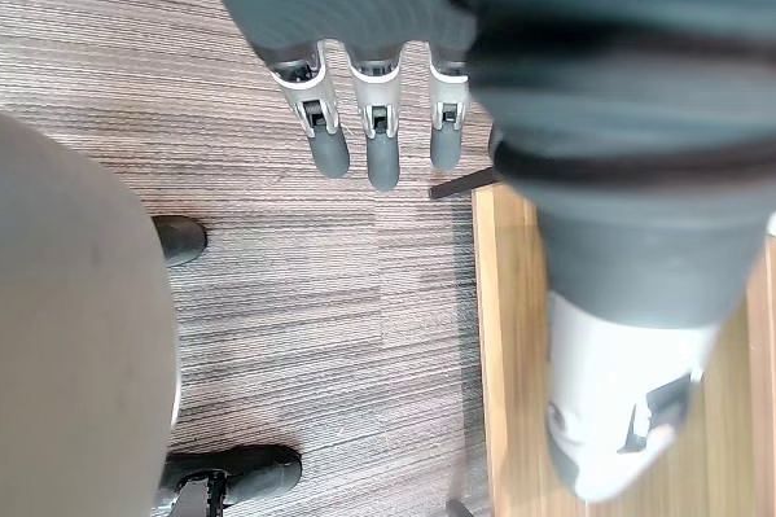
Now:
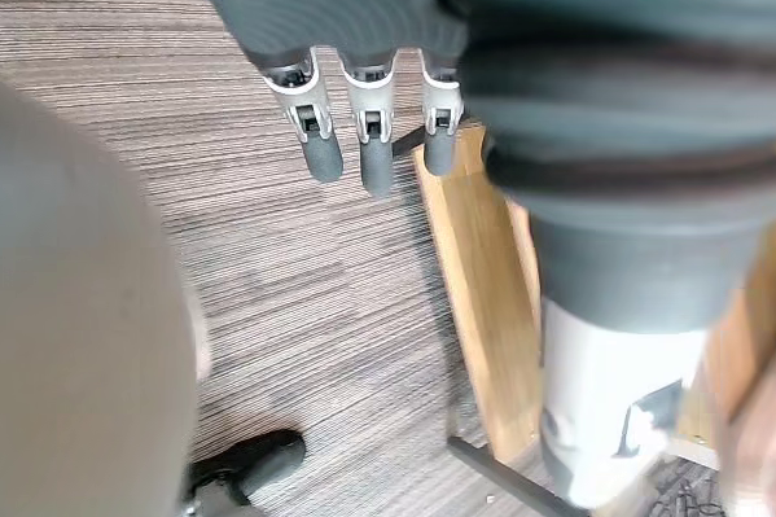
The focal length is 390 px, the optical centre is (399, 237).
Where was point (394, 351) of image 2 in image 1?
[411, 392]
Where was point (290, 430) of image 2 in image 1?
[291, 449]
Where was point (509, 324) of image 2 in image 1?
[540, 395]
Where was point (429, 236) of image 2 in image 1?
[472, 279]
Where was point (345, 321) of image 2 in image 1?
[368, 349]
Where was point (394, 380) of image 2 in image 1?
[405, 423]
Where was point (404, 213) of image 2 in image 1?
[452, 250]
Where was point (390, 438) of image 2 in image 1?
[389, 484]
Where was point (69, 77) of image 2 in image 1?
[173, 70]
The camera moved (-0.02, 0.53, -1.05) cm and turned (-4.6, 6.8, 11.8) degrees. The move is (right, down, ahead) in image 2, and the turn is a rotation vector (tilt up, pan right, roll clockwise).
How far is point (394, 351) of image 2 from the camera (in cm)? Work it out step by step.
In image 1: (411, 392)
Lens distortion: small
With the camera's turn undone = (411, 392) rotated by (4.6, -6.8, -11.8) degrees = (393, 356)
Disparity in y = 356 - 351 = 5 px, too small to triangulate
Estimated depth ≈ 65.3 cm
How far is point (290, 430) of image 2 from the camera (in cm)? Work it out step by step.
In image 1: (291, 449)
Lens distortion: small
With the camera's turn undone = (291, 449) rotated by (4.6, -6.8, -11.8) degrees = (288, 438)
Disparity in y = 438 - 430 = 8 px, too small to triangulate
Estimated depth ≈ 56.0 cm
